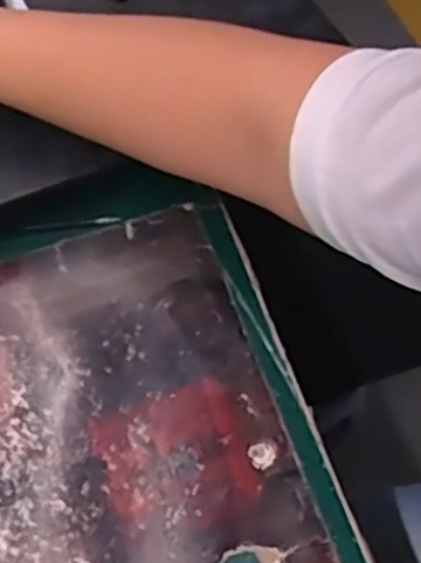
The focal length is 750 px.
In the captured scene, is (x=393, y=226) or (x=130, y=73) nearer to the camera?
(x=393, y=226)

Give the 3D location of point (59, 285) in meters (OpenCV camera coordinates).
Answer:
(-0.087, 0.002, 0.438)

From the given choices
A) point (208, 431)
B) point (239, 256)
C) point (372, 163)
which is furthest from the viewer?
point (239, 256)

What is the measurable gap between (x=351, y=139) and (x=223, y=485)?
0.18 metres

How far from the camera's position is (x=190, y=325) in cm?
41.5

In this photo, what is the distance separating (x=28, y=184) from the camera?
438 mm

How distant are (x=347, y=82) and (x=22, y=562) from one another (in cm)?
26.0

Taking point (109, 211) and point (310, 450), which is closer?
point (310, 450)

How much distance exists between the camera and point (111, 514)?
0.36 meters

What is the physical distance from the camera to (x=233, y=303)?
0.42 metres

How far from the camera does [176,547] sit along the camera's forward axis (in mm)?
355

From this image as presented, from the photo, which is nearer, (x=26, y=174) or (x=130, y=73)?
(x=130, y=73)

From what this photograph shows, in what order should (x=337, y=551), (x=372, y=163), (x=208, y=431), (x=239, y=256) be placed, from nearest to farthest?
(x=372, y=163), (x=337, y=551), (x=208, y=431), (x=239, y=256)

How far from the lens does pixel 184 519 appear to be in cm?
36.2

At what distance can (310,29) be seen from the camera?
531mm

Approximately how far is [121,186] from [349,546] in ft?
0.80

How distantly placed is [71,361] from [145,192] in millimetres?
115

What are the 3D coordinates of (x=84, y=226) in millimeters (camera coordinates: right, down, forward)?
(-76, -33, 455)

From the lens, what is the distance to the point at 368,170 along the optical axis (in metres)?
0.28

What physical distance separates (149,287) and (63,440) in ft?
0.32

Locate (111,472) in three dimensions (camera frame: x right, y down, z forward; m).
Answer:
(-0.048, 0.093, 0.376)

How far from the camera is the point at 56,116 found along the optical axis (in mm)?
398

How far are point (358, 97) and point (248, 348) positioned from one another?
0.16m
